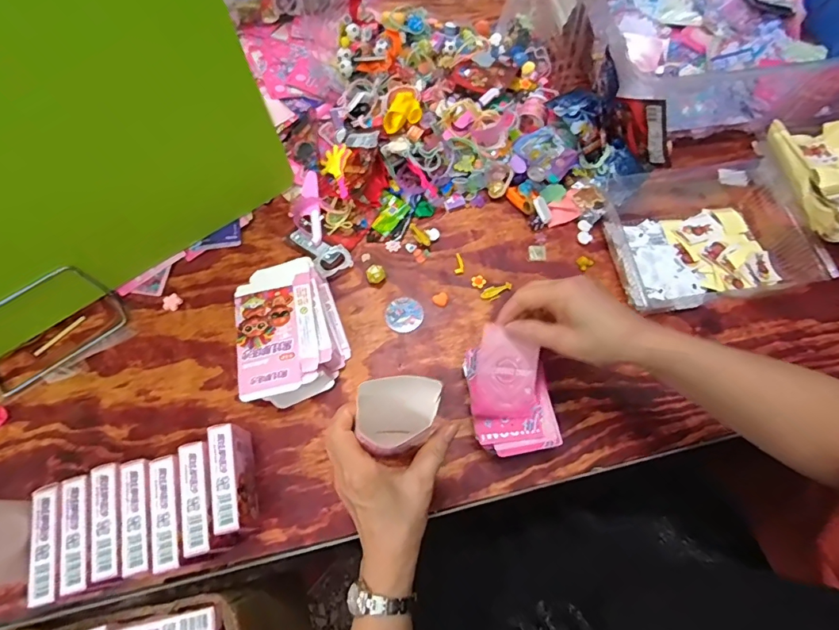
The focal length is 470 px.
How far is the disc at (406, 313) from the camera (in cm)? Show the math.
Endpoints: (384, 315), (424, 315)
Physical size ≈ 4.7 cm
Apparent size = 424 − 384 = 40 px
Distance = focal length × physical size / apparent size = 470 × 4.7 / 40 = 55.2 cm
